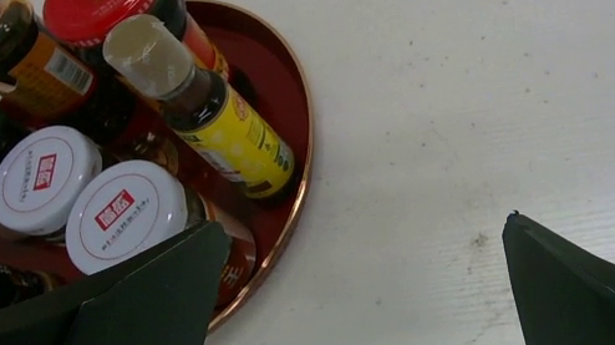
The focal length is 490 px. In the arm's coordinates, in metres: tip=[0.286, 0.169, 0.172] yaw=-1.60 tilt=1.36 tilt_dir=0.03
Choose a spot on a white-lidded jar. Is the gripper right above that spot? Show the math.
White-lidded jar: pixel (46, 171)
Where the gripper would land: (437, 319)
Error right in the image ~ -0.192 m
Error up in the image ~ 0.068 m
Image right, in the arm's axes = (cos(yaw), sin(yaw)) = (cos(-1.60), sin(-1.60)) = (-0.029, -1.000)
Image up, in the arm's axes = (-sin(yaw), cos(yaw)) = (1.000, -0.029)
Move = error right * image right + error up * image up = -0.192 * (-0.029, -1.000) + 0.068 * (1.000, -0.029) = (0.074, 0.190) m
Goal = tip + move = (0.286, 0.169) + (0.074, 0.190) = (0.360, 0.359) m
Distance to move = sqrt(0.074**2 + 0.190**2) = 0.204 m
Lined up (within 0.02 m)? 0.204 >= 0.02, so no
